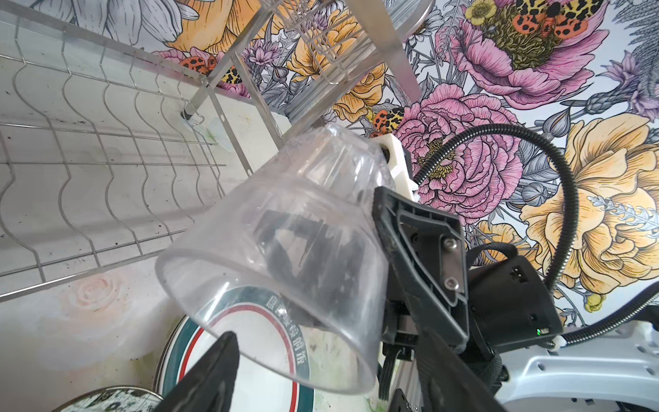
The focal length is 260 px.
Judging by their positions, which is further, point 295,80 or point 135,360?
point 295,80

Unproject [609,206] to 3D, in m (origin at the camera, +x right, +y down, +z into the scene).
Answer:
(0.601, 0.001, 0.553)

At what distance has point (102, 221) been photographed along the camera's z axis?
28.4 centimetres

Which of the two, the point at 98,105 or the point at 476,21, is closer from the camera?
the point at 98,105

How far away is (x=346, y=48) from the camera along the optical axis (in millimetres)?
730

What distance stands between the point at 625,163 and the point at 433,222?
0.695 meters

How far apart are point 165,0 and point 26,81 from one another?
0.221 meters

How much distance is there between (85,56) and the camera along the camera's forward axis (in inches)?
14.16

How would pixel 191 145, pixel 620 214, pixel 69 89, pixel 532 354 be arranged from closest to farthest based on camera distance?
pixel 532 354 < pixel 69 89 < pixel 191 145 < pixel 620 214

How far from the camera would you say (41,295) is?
22.3 centimetres

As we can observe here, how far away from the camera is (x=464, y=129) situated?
25.86 inches

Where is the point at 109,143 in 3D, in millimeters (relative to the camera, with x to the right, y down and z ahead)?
(-282, -75, 328)

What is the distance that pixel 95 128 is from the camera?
32.1cm

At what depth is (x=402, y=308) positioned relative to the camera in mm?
147

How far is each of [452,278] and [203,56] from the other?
600 mm

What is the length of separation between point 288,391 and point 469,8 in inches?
32.93

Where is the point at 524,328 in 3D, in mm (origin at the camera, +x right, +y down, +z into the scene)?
(136, 79, 182)

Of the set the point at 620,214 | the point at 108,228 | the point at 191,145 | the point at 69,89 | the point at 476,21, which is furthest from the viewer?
the point at 476,21

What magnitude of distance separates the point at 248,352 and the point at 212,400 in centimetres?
4.1

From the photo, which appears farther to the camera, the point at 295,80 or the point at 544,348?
the point at 295,80

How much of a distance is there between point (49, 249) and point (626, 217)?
0.937 metres

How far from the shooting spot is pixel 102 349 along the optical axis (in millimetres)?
237

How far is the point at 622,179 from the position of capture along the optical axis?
539 mm
